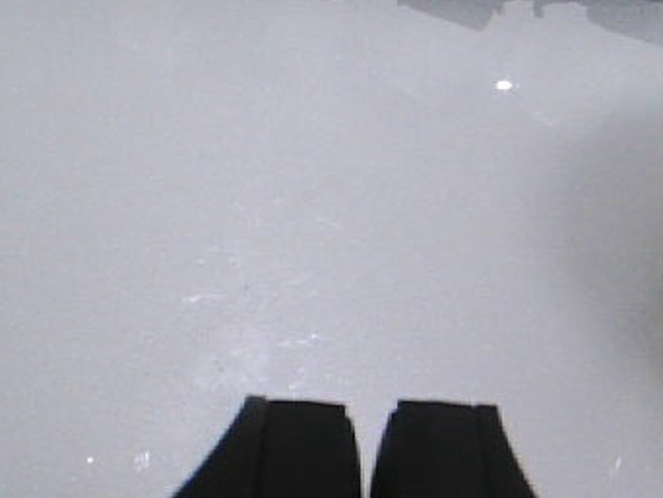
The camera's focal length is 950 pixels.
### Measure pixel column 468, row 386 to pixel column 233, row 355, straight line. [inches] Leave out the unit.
4.0

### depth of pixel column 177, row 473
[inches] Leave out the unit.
14.7

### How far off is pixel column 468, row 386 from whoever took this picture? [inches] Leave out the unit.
15.9

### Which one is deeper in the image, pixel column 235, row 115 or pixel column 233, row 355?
pixel column 235, row 115

